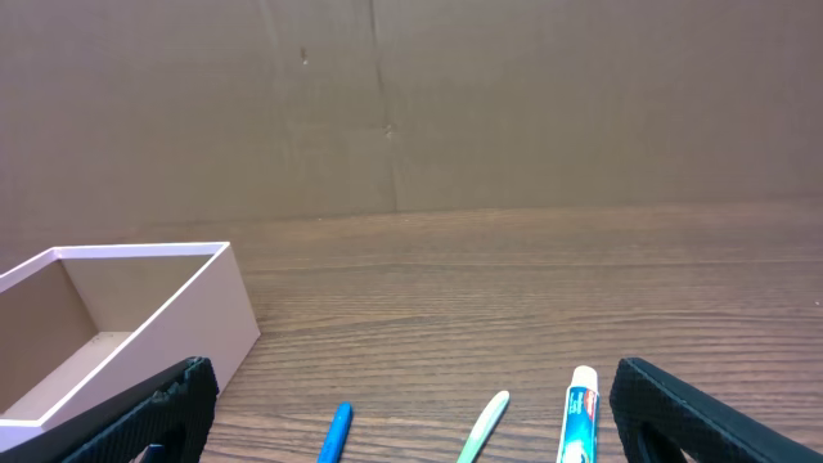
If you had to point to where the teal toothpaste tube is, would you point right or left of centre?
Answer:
right
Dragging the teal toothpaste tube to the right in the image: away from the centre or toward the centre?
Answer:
away from the centre
